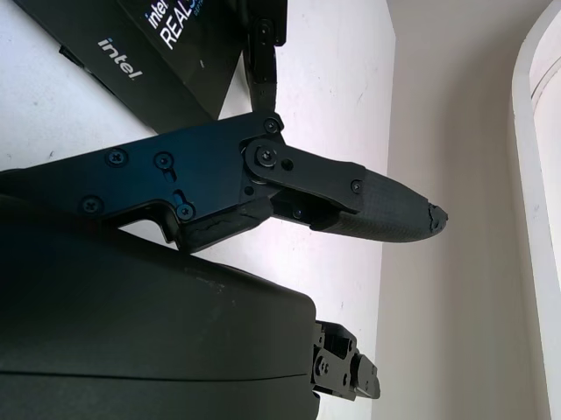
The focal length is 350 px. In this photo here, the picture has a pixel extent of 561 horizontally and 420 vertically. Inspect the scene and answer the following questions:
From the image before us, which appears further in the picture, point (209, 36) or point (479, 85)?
point (479, 85)

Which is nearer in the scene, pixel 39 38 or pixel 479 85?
pixel 39 38

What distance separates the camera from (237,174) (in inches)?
3.36

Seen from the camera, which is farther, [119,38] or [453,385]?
[453,385]

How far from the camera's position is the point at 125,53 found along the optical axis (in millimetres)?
156

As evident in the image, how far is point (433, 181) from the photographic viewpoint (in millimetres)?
671

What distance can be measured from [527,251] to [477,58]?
465 millimetres

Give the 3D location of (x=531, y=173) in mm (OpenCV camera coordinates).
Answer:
(351, -53, 491)

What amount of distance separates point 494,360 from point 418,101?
1.741 feet

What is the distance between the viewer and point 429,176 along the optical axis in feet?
2.230

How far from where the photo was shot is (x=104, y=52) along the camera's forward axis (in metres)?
0.157

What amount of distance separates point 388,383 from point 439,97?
0.581m

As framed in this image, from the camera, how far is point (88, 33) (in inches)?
5.87

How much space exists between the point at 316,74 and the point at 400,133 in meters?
0.370

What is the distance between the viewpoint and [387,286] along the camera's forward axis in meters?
0.623

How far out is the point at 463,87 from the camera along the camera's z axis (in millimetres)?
721

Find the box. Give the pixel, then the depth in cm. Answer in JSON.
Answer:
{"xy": [167, 52], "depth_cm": 16.5}

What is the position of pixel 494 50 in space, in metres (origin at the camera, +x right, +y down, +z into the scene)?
(0.436, -0.339, 0.720)
